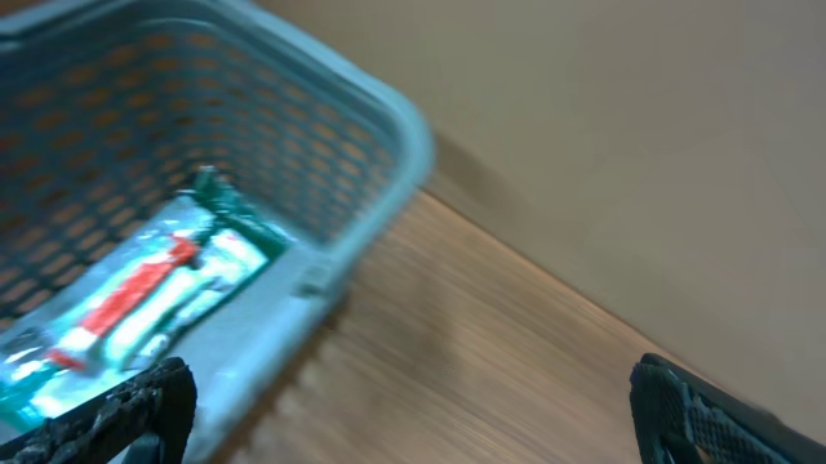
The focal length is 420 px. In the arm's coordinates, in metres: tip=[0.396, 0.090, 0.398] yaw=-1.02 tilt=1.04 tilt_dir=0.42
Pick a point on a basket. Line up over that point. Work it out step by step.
Basket: pixel (156, 88)
Spot straight below the gripper: below the image
Offset right in the image ≈ -0.205 m
Offset up in the image ≈ 0.303 m
Image right, in the arm's axes = (cos(yaw), sin(yaw)) = (cos(-1.02), sin(-1.02)) = (0.523, -0.852)
Image up, in the arm's axes = (-sin(yaw), cos(yaw)) = (0.852, 0.523)
Move = offset right × image right + offset up × image up = -0.205 × (0.523, -0.852) + 0.303 × (0.852, 0.523) = (0.151, 0.333) m
Goal = tip + move = (0.396, 0.090) + (0.151, 0.333) = (0.547, 0.423) m
Distance to move = √(0.151² + 0.333²) = 0.366 m
Lined up already (within 0.02 m)? 0.366 ≥ 0.02, so no
